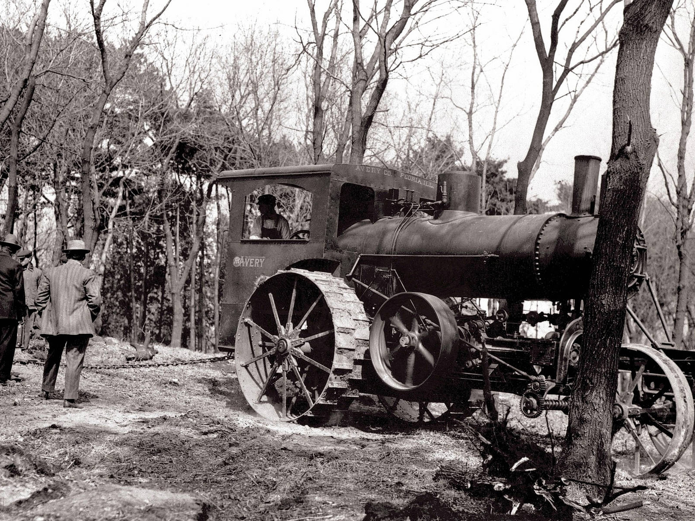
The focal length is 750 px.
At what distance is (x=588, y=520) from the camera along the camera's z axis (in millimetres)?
4557

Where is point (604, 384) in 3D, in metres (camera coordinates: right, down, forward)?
(1.74, 0.84, 5.09)

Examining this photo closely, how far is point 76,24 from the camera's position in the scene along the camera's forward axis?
1547 cm

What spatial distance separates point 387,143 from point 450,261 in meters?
17.9

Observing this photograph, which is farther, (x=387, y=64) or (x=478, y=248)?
(x=387, y=64)

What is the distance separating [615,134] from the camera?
517cm

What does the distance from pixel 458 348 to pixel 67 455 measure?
12.2 feet

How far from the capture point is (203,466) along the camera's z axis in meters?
5.59

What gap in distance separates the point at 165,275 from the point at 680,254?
23.8 metres

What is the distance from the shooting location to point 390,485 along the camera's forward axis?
525 cm

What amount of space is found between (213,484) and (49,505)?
1.12 metres

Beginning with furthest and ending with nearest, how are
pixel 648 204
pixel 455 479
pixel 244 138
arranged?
pixel 648 204, pixel 244 138, pixel 455 479

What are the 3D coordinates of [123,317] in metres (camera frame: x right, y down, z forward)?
(-9.95, 2.54, 33.21)

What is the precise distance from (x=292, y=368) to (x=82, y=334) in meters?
2.24

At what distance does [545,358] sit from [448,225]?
76.2 inches

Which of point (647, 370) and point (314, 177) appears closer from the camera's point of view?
point (647, 370)

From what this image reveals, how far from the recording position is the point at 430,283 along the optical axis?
8139mm

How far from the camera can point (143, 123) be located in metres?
23.5

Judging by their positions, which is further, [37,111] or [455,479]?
[37,111]

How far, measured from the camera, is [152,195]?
27.7 meters

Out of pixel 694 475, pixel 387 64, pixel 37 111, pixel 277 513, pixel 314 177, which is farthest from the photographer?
pixel 37 111

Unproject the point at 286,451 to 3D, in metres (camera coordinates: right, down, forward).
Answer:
(-0.51, 1.59, 6.23)

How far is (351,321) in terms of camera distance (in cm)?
774
